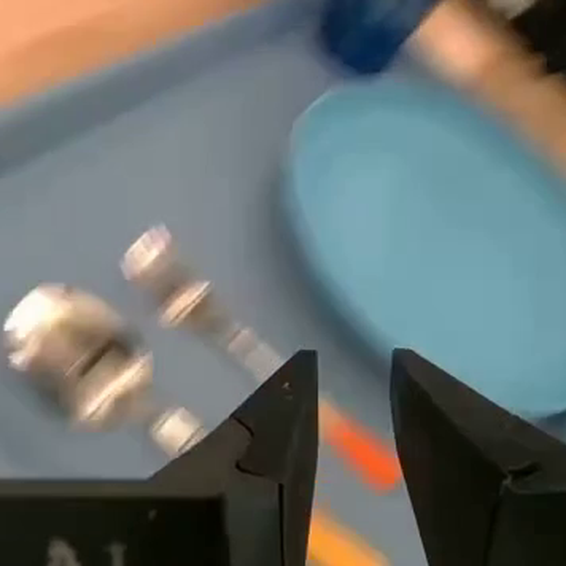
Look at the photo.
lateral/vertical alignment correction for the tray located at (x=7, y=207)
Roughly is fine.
158 mm left and 9 mm up.
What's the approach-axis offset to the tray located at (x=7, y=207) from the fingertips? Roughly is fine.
Roughly 151 mm.
